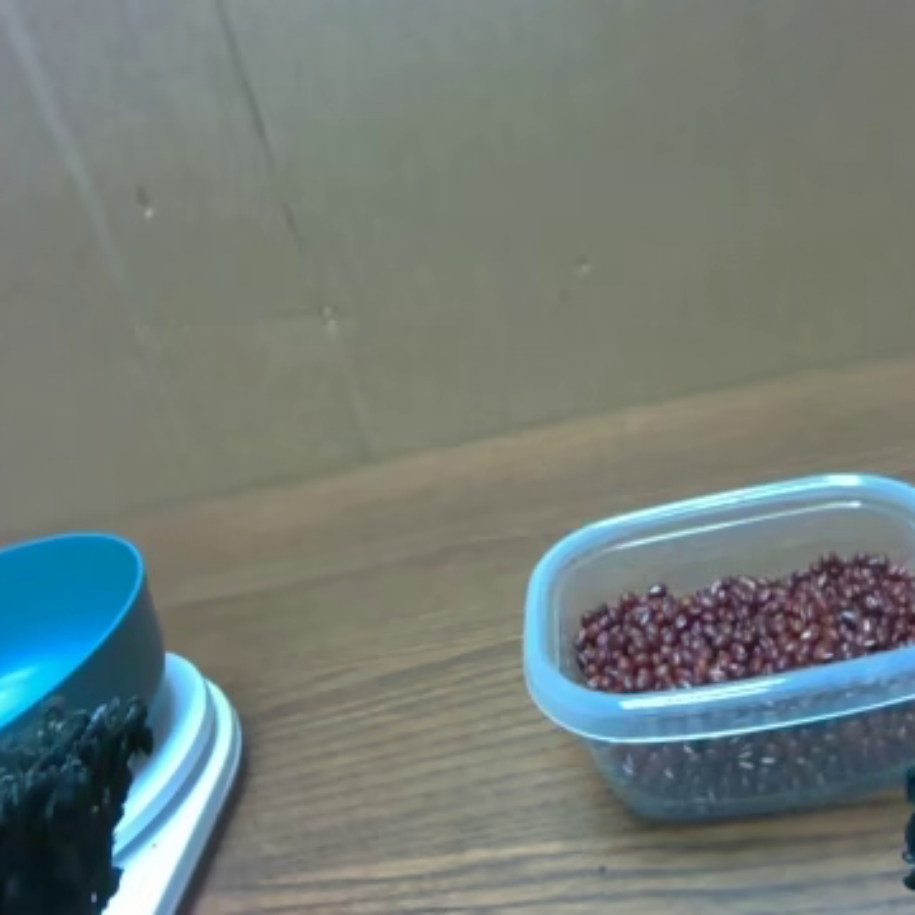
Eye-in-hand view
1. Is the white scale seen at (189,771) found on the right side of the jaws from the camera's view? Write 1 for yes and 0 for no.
0
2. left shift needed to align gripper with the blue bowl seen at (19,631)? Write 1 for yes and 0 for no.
1
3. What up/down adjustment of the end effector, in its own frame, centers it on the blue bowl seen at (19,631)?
The TCP, moving up or down in gripper coordinates to center on the blue bowl seen at (19,631), needs to go 17.3 cm down.
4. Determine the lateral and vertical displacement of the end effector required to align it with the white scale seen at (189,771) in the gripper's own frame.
The in-plane displacement from the gripper axis to the white scale seen at (189,771) amounts to 14.3 cm to the left and 18.7 cm down.
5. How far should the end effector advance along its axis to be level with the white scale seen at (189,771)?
17.9 cm.
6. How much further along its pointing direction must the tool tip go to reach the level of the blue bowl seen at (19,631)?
The blue bowl seen at (19,631) is 25.2 cm ahead.
